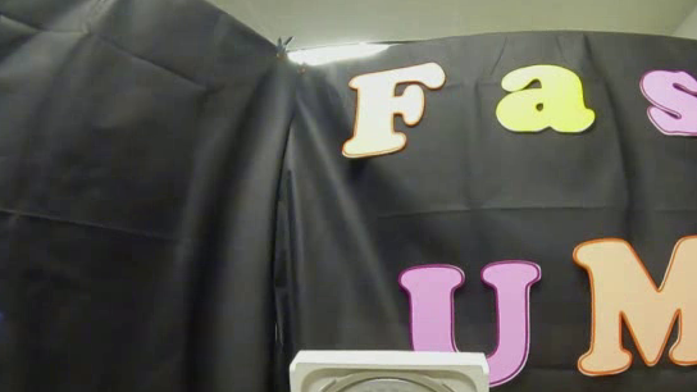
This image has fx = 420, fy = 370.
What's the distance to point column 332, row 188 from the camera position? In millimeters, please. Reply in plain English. Point column 332, row 188 sits 1032 mm from the camera.
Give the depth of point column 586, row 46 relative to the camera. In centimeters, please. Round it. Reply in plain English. From where the picture was taken, point column 586, row 46 is about 87 cm away.
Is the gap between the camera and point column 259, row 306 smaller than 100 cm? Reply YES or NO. YES
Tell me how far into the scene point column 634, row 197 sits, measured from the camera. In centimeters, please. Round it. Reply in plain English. The camera sees point column 634, row 197 at a depth of 68 cm.
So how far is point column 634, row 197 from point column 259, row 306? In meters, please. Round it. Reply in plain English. Measured in 3D, the distance from point column 634, row 197 to point column 259, row 306 is 0.84 m.
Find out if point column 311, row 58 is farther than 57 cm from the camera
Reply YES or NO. YES
